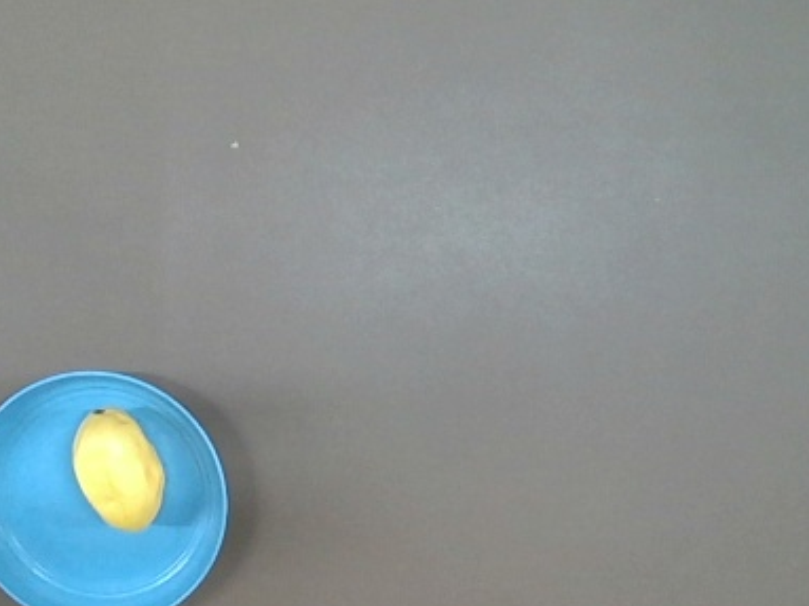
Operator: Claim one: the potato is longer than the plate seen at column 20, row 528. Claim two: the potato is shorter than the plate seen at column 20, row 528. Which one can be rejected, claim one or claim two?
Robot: Claim one.
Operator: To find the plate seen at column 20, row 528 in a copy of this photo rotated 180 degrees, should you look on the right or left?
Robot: Right.
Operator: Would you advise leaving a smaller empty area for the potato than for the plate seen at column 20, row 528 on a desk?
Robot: Yes.
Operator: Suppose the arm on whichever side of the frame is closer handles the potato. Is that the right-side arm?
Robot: No.
